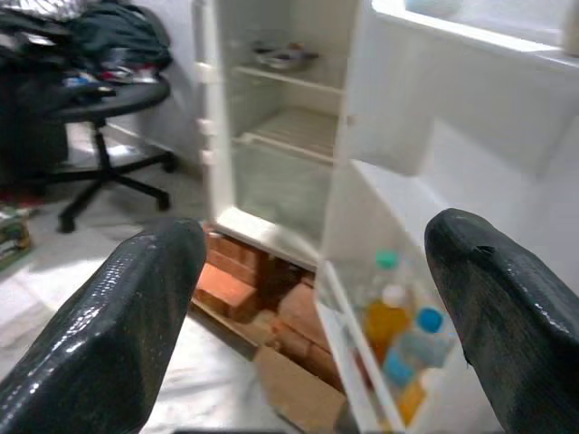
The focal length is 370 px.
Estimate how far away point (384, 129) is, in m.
0.53
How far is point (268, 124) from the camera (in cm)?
96.0
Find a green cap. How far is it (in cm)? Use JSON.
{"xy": [386, 258], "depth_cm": 54.7}
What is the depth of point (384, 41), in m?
0.46
